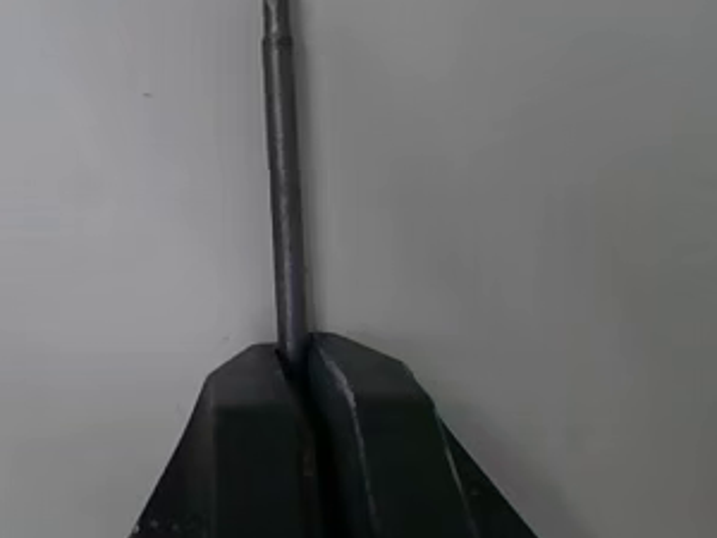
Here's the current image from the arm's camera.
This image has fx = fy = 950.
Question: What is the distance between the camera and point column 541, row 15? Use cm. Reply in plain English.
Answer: Roughly 9.8 cm from the viewpoint.

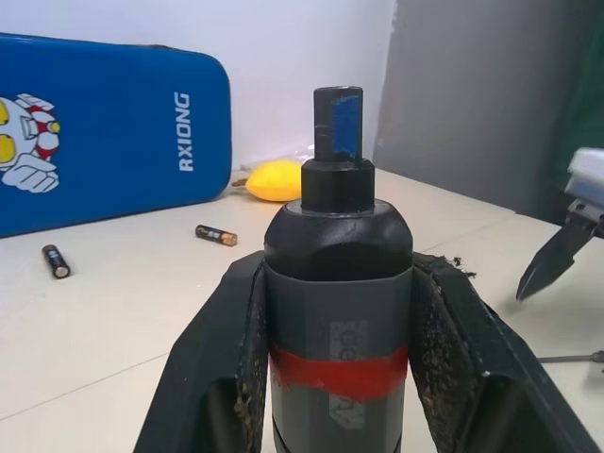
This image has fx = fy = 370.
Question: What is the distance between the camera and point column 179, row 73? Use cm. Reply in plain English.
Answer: Roughly 44.6 cm from the viewpoint.

